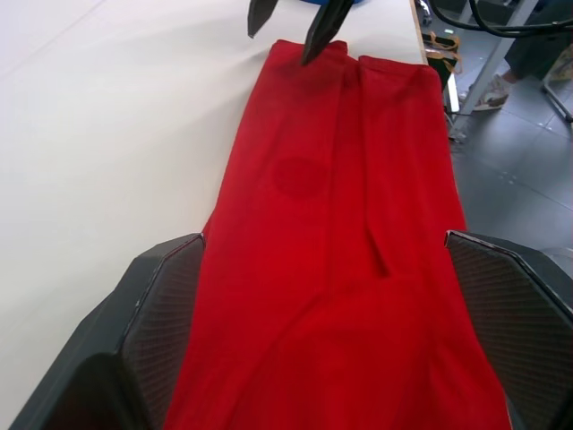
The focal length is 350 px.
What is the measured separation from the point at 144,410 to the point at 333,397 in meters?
0.104

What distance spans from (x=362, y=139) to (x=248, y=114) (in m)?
0.087

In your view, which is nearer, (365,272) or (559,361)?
(559,361)

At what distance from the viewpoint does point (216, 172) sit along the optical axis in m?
0.242

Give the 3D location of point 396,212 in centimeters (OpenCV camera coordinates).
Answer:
(6.7, -0.1, 21.7)

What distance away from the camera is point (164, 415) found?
0.067 metres

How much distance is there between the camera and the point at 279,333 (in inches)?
6.38

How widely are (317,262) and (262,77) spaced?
0.180 meters

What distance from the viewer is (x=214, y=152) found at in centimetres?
25.5

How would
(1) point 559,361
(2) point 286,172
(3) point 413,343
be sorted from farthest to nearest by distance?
(2) point 286,172 > (3) point 413,343 > (1) point 559,361

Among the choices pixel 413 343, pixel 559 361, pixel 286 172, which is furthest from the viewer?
pixel 286 172

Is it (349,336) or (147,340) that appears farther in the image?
(349,336)

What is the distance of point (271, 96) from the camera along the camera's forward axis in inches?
11.00

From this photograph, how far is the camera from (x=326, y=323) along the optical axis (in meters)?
0.167

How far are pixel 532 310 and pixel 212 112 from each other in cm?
26.4

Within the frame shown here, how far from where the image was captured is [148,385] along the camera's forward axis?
61 millimetres

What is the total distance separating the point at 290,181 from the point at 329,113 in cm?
8.0

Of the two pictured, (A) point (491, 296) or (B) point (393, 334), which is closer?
(A) point (491, 296)

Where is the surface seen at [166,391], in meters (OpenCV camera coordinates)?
(-0.023, 0.034, 0.068)

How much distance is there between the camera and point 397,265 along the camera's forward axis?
0.192m

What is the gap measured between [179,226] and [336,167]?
110 millimetres

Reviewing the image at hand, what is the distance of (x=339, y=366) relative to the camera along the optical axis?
15.4 centimetres

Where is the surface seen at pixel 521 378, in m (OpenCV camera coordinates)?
(0.046, 0.032, 0.068)
